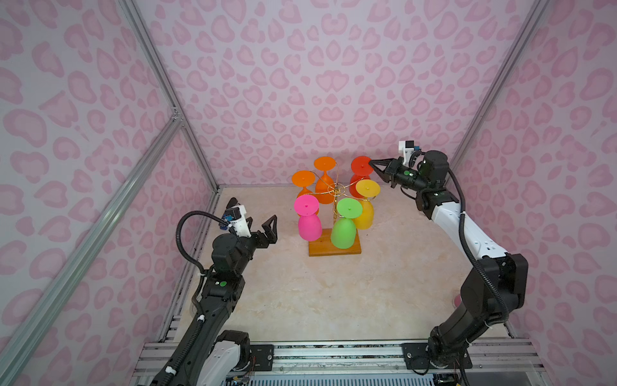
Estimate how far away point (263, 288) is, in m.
0.895
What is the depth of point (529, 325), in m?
0.791
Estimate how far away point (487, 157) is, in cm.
96.8
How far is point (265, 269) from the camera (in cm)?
94.4
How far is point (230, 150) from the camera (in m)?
1.106
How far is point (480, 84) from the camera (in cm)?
88.6
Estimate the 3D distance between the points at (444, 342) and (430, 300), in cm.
24.0
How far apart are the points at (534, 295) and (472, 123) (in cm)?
66.8
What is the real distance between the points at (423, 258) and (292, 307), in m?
0.553
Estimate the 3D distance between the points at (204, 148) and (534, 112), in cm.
124.3
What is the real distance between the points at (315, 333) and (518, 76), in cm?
109.5
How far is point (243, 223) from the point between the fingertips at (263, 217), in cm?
11.1
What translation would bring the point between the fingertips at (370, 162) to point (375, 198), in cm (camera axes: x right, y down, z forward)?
0.6, 11.9, -5.1
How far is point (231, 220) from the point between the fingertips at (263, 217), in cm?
14.1
